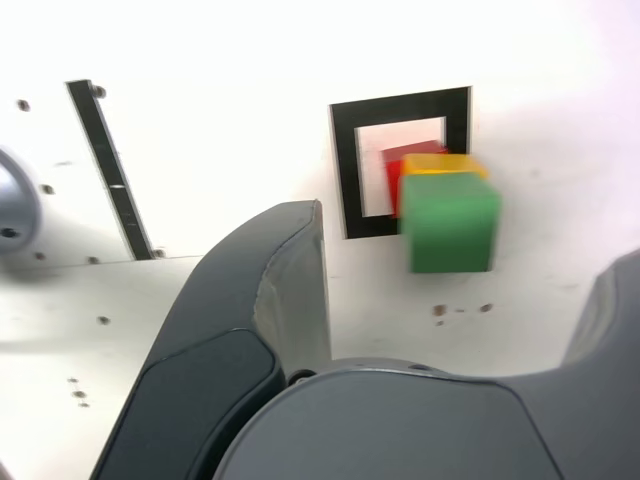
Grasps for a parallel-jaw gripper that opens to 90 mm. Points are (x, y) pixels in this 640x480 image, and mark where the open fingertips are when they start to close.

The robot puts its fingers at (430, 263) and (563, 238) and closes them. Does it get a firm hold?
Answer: No

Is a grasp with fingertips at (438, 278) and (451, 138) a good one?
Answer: Yes

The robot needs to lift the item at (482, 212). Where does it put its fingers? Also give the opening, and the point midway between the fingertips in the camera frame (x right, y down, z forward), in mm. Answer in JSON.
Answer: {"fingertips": [[384, 249], [508, 187]], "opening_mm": 74, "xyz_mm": [70, -11, 217]}

